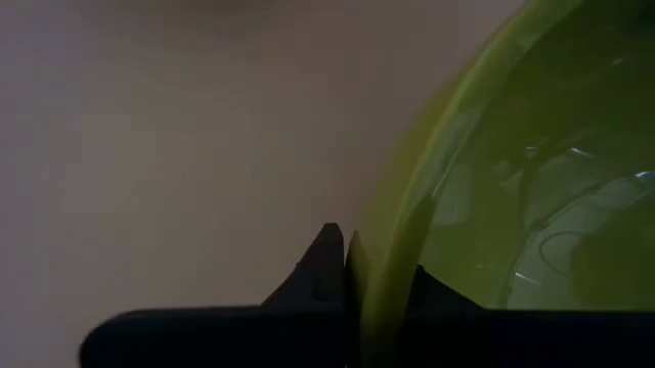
Operator: Distance of the point at (426, 299) from the lens?
A: 6 cm
B: 3 cm
C: 1 cm
Robot: A
Operator: Measure the straight-line distance from the point at (229, 195) to the point at (55, 137).
A: 18 cm
B: 11 cm
C: 28 cm
D: 7 cm
Robot: B
Operator: What's the distance to the point at (170, 154) from the camera position?
A: 20 cm
B: 71 cm
C: 38 cm
Robot: A
Operator: Can you estimate how far the point at (167, 292) is from the point at (426, 299)?
A: 18 cm
B: 9 cm
C: 4 cm
D: 37 cm
Robot: A
Operator: If you stretched a string from the point at (419, 301) straight to the point at (59, 182), how long would it be?
A: 94 cm
B: 22 cm
C: 46 cm
D: 11 cm
Robot: B
